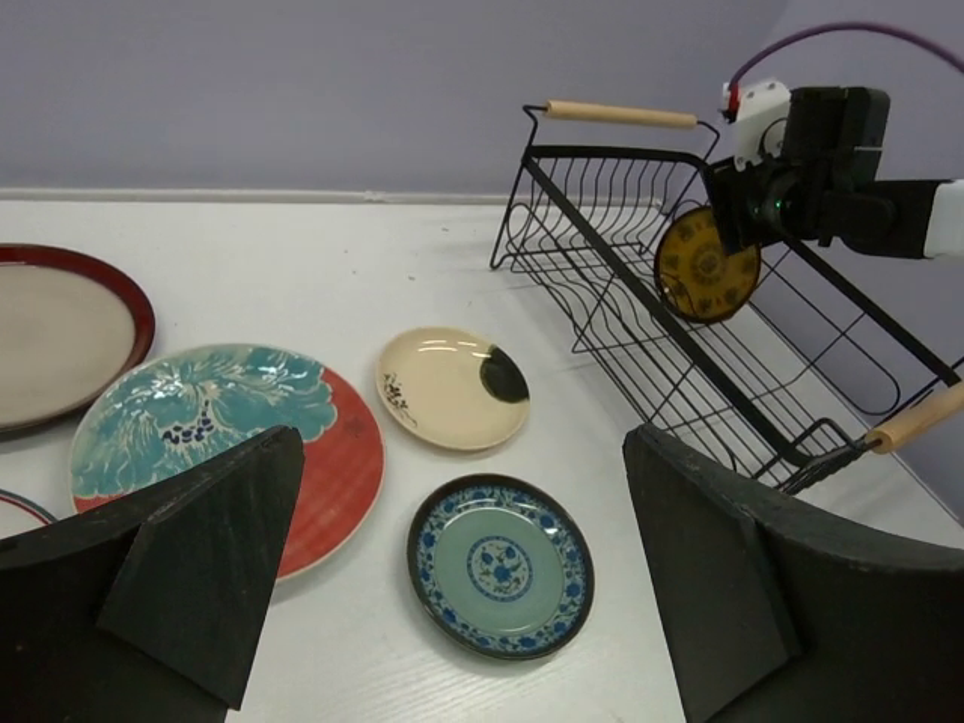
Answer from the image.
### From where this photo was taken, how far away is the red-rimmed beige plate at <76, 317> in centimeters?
Depth: 48.1cm.

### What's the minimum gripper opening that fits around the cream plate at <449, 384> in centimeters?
About 14.8cm across.

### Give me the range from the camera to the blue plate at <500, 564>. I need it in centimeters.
The camera is 46.1cm from the blue plate at <500, 564>.

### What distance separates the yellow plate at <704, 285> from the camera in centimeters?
I'd say 74.7cm.

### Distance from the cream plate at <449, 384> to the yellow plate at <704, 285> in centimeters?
Close to 37.8cm.

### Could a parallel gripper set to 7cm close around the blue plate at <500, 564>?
No.

